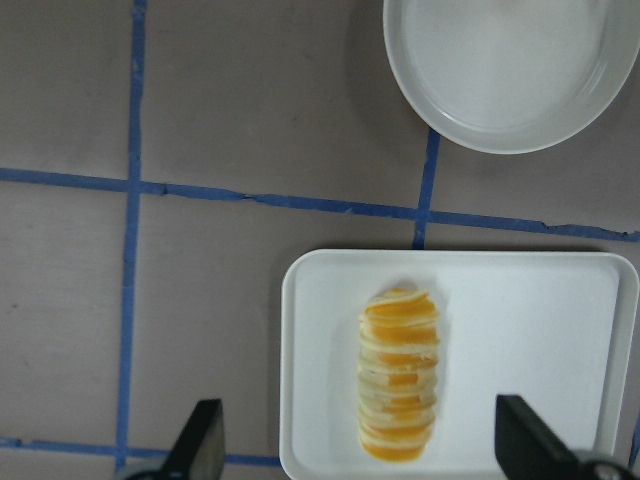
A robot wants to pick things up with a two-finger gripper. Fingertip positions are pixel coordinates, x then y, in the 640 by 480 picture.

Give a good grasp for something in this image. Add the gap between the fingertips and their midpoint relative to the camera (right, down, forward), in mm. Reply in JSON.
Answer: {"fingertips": [[344, 370], [444, 369]], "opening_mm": 86, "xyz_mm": [62, 110, 394]}

